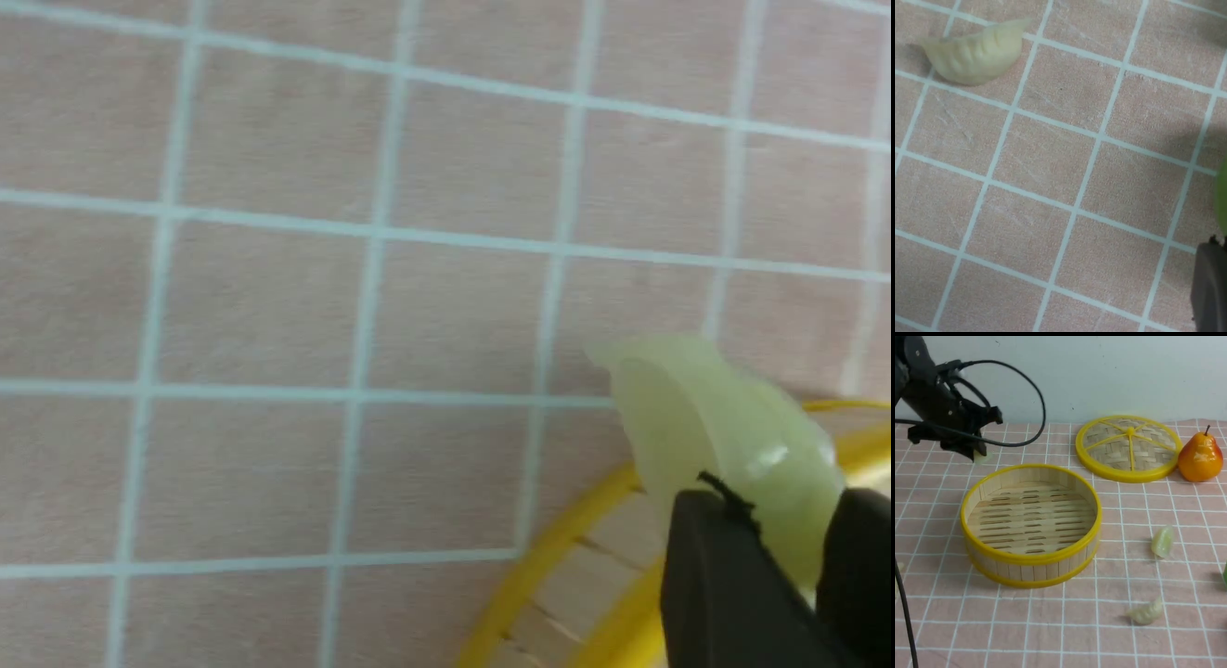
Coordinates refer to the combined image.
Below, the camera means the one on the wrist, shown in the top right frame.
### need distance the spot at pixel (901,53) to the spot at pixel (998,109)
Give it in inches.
2.6 inches

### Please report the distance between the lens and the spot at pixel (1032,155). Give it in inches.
8.9 inches

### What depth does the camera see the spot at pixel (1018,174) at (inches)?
8.8 inches

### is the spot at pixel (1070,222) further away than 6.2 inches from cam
yes

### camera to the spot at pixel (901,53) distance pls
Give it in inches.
9.3 inches

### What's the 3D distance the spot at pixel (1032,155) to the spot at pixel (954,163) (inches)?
1.7 inches

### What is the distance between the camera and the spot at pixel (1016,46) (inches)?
8.9 inches

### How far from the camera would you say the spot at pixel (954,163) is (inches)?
9.0 inches

